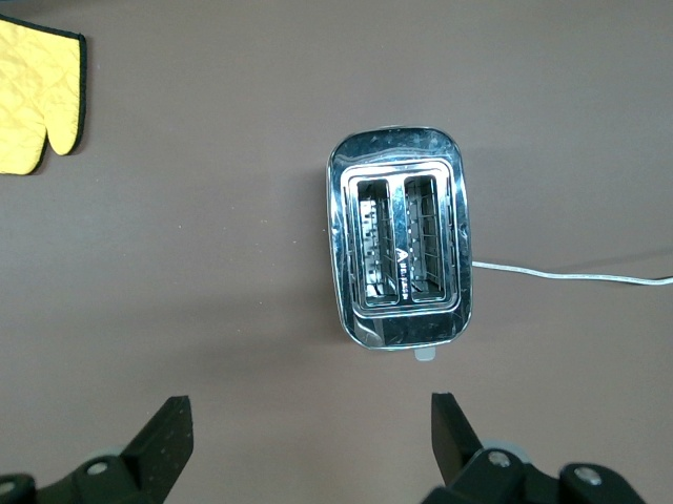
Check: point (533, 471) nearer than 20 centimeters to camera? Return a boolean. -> True
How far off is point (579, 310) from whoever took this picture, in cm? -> 63.3 centimeters.
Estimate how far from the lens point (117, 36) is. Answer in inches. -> 24.4 inches.
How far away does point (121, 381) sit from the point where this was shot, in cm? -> 65.2 centimeters.
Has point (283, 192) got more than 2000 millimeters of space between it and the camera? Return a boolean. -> False
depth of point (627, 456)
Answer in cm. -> 64.9 centimeters.
